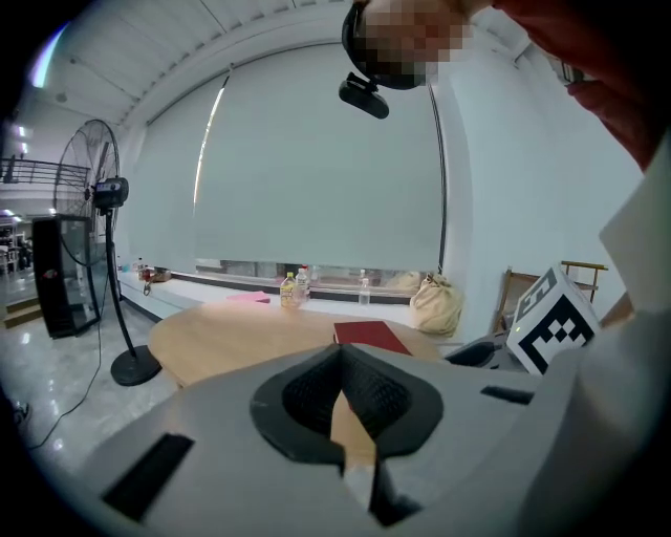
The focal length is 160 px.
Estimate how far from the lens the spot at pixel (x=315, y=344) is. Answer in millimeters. ~444 millimeters
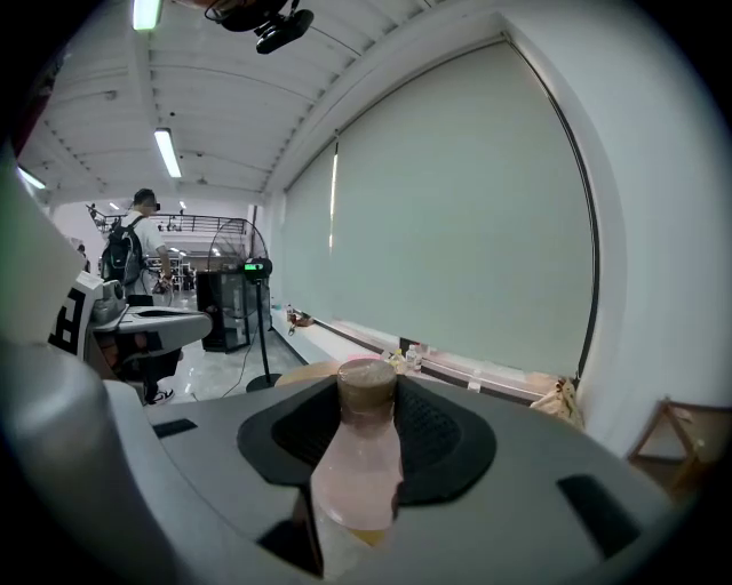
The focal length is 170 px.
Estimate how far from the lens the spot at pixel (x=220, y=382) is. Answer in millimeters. ~1243 millimeters
